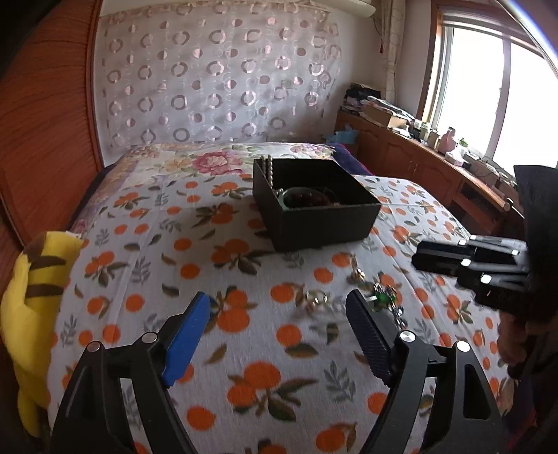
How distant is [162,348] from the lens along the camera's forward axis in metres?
0.067

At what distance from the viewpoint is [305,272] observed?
0.219m

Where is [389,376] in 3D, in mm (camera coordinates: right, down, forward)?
(40, 50, 58)

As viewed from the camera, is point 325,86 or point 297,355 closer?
point 297,355

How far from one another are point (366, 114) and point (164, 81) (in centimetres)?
186.6

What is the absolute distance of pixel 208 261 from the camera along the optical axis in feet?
0.706

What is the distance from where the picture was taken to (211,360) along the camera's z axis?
14.0 centimetres

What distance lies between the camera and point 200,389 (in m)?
0.121

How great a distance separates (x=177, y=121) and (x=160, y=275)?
6.463 ft

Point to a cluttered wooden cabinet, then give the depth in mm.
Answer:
(418, 157), 1221 mm

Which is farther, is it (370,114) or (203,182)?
(370,114)

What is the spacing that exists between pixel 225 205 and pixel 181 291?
146 millimetres

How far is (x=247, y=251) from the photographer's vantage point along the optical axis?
0.760ft

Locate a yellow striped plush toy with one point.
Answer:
[31,300]

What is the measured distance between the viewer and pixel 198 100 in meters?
1.539

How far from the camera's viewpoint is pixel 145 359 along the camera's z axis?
0.056 metres

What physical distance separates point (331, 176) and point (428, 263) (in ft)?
0.708

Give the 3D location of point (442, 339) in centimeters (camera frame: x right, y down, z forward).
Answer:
(17.6, 11.0, 16.2)

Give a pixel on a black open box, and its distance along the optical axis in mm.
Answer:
(324, 226), 226 mm
